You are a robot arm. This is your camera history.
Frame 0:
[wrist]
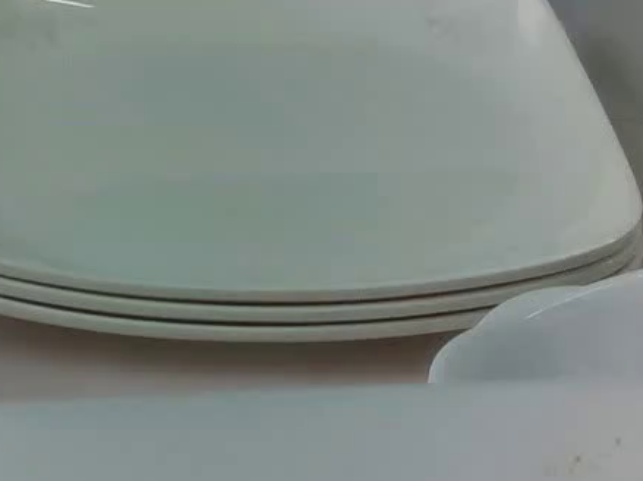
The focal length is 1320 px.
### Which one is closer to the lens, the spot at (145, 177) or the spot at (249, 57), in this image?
When the spot at (145, 177) and the spot at (249, 57) are compared by distance to the camera, the closer is the spot at (145, 177).

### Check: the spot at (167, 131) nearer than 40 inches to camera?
yes

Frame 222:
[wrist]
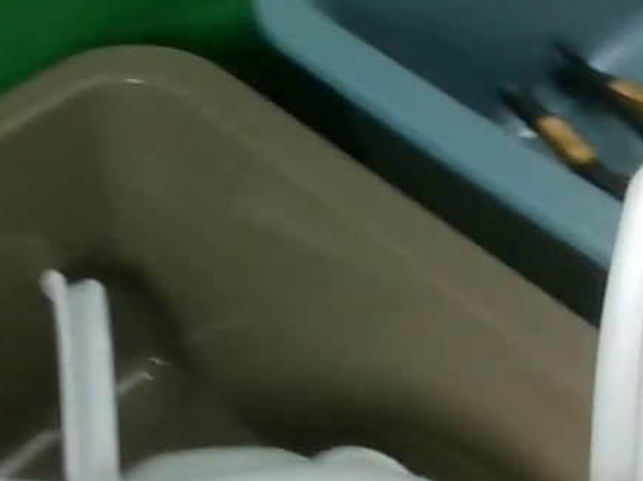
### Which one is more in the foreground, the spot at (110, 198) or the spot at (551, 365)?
Of the spot at (110, 198) and the spot at (551, 365), the camera is closer to the spot at (551, 365).

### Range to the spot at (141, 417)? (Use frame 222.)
From where the picture was taken, the spot at (141, 417) is about 13.9 inches away.

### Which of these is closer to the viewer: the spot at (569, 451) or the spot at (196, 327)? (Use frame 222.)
For the spot at (569, 451) versus the spot at (196, 327), closer to the camera is the spot at (569, 451).

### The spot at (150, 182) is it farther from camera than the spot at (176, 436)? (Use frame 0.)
yes

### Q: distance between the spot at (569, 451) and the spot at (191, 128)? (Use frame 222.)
The spot at (569, 451) and the spot at (191, 128) are 4.5 inches apart.

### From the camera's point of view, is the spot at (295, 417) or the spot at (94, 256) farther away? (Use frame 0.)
Between the spot at (94, 256) and the spot at (295, 417), the more distant from the lens is the spot at (94, 256).

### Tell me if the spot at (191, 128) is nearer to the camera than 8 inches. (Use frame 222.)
no

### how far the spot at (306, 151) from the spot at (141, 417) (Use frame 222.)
Taking depth into account, the spot at (306, 151) and the spot at (141, 417) are 3.8 inches apart.

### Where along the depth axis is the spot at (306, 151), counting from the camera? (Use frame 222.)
The estimated depth of the spot at (306, 151) from the camera is 11.8 inches.

